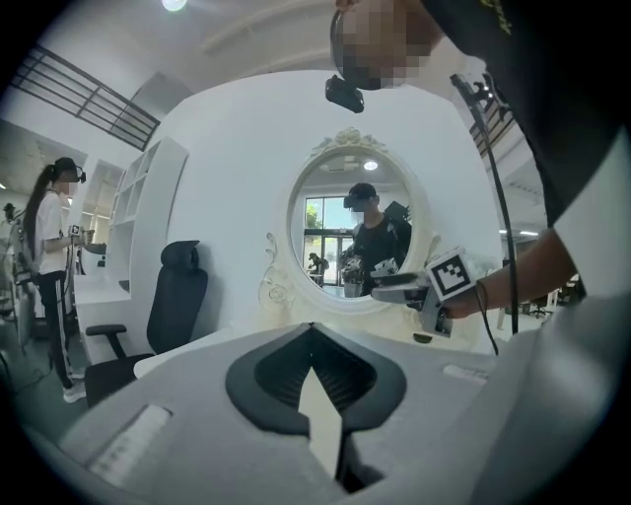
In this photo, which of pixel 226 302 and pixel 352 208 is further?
pixel 226 302

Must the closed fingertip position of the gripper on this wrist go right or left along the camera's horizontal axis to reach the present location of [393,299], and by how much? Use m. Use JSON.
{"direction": "right", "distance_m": 0.149}

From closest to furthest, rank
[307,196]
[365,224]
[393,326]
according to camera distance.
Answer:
1. [393,326]
2. [365,224]
3. [307,196]

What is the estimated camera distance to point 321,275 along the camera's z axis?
547mm

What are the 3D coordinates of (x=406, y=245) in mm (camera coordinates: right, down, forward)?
(324, -21, 467)

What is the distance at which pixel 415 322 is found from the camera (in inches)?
16.07

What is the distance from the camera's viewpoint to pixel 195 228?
0.732 m

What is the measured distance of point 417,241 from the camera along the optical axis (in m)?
0.436

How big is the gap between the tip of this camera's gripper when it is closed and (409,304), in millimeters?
221

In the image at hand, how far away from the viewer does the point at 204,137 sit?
85.1cm

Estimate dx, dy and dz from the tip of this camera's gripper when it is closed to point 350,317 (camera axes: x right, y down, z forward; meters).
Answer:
(0.116, 0.167, 0.354)

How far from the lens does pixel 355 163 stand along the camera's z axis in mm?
557

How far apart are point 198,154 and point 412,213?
139.9 centimetres

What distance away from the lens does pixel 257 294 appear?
58.3 cm

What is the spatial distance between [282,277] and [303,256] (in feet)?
0.364

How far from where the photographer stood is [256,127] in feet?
2.316

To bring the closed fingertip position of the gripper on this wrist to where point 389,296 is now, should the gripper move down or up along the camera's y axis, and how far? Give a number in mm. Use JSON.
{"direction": "down", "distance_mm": 36}

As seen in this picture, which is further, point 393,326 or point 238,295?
point 238,295

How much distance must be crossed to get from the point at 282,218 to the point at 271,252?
133 millimetres

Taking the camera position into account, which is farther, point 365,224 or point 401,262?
point 365,224

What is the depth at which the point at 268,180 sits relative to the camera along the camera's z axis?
24.71 inches

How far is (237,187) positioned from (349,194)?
0.550 metres

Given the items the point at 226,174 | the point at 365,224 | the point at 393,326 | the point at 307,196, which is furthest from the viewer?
the point at 226,174

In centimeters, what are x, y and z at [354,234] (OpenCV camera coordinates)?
(15.3, -6.3, 54.1)

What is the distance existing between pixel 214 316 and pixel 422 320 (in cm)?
84.8

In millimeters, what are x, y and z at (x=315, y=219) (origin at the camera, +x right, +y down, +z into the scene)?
(6, -126, 581)

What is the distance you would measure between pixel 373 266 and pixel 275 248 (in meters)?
0.362
